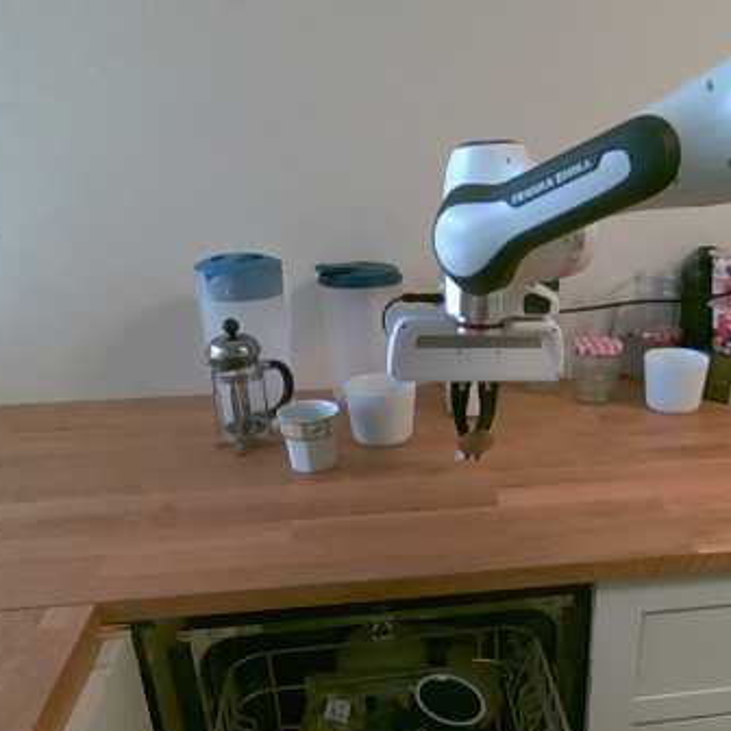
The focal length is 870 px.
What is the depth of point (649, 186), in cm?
69.1
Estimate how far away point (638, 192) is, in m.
0.696
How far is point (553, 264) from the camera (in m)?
0.845
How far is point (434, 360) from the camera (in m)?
0.974
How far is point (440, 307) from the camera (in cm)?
95.6
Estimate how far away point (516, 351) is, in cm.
98.6
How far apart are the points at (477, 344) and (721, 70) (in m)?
0.397
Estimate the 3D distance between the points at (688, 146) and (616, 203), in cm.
6.8
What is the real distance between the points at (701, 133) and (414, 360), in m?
0.408
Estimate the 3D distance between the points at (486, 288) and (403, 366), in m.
0.195
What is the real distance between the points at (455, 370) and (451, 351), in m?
0.023
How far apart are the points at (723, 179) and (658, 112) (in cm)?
7.4
